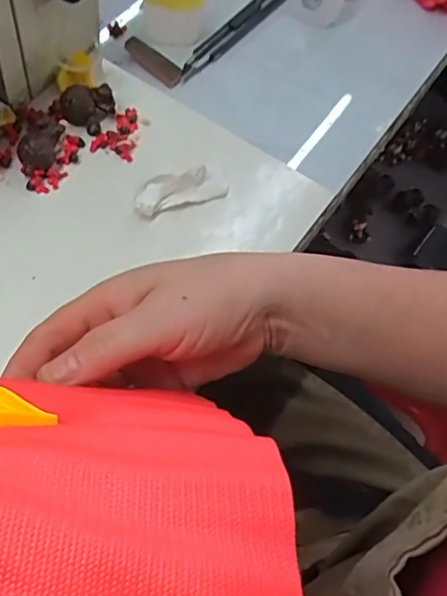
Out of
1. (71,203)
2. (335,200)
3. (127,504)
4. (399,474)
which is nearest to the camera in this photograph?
(127,504)

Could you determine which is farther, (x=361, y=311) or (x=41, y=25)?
(x=41, y=25)

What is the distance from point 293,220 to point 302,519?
244mm

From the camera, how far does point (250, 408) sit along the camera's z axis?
1.665ft

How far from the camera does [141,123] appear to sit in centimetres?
42.6

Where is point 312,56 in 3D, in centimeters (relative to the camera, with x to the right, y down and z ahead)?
(7.1, -19.4, 48.7)

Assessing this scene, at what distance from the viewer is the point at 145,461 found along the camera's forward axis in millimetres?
173

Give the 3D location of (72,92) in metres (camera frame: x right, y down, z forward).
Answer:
(-0.106, -0.143, 0.404)

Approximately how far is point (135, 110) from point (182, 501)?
1.097ft

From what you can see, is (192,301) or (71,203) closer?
(192,301)

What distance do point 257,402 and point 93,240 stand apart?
22.2cm

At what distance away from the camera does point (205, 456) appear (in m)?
0.183

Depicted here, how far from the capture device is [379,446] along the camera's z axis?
514mm

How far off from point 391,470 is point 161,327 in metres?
0.320

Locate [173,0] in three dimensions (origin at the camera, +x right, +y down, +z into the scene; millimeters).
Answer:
(-39, -223, 447)

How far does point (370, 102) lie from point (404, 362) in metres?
0.255

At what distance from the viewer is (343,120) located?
48.1 cm

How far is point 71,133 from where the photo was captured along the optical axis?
0.412 meters

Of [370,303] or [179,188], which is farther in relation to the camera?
[179,188]

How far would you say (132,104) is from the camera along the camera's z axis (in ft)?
1.413

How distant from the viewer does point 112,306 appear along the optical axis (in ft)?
0.905

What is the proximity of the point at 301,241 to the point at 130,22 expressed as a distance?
0.225 metres

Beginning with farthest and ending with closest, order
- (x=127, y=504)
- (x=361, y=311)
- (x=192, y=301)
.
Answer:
(x=361, y=311)
(x=192, y=301)
(x=127, y=504)
